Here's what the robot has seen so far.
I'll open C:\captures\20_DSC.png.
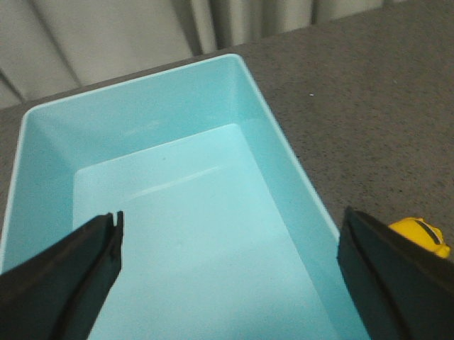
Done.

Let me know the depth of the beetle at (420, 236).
Approximately 294 mm.
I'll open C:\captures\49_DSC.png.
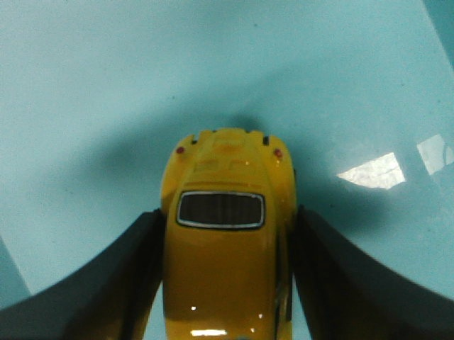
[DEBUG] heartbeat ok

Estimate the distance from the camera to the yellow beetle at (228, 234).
Estimated at 100 mm.
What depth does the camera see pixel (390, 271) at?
80 mm, roughly.
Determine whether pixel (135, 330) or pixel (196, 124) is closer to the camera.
Pixel (135, 330), I think.
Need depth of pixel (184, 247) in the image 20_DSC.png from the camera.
Its depth is about 352 mm.
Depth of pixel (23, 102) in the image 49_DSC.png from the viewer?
Depth: 168 mm.
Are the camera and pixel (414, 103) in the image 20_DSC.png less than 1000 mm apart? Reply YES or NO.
YES
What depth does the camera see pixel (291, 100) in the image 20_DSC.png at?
Pixel (291, 100) in the image 20_DSC.png sits about 482 mm away.
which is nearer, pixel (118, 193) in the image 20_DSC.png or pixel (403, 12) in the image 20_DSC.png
Pixel (118, 193) in the image 20_DSC.png is the nearer one.
